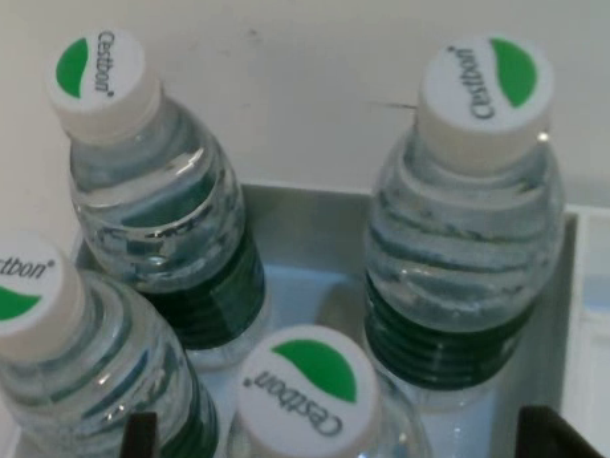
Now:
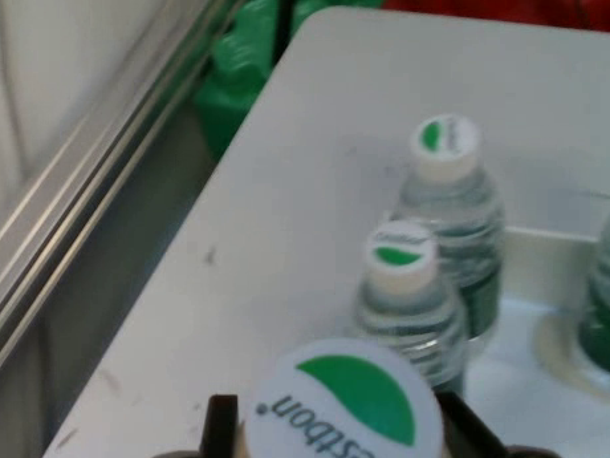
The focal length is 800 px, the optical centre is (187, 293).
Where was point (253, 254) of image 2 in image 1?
out of view
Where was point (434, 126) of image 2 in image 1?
[79, 50]
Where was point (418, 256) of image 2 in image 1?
[39, 297]
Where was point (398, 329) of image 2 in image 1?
[50, 396]
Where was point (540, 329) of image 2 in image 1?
[328, 306]
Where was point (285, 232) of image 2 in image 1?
[7, 189]
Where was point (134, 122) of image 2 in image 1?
out of view
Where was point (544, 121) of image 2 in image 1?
[332, 8]
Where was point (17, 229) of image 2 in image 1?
out of view
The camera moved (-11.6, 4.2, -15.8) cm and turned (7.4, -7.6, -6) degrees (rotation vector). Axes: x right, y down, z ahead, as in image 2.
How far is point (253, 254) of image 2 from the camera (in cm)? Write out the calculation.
Match in image 1: out of view, so can't triangulate
Depth: about 63.8 cm
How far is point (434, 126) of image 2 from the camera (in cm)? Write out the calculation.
Match in image 1: (79, 50)
Lens distortion: small
With the camera's turn undone = (79, 50) rotated by (-7.4, 7.6, 6) degrees = (207, 156)
Parallax in x = 207 - 434 = -227 px
Pixels from centre = 207 - 187 = 20 px
Depth = (focal length * move right - pixels from centre * move ahead) / parallax = (800 * (-11.6) - 20 * (-15.8)) / (-227) = (-9280 - (-316)) / (-227) = -8964 / (-227) = 39.5 cm
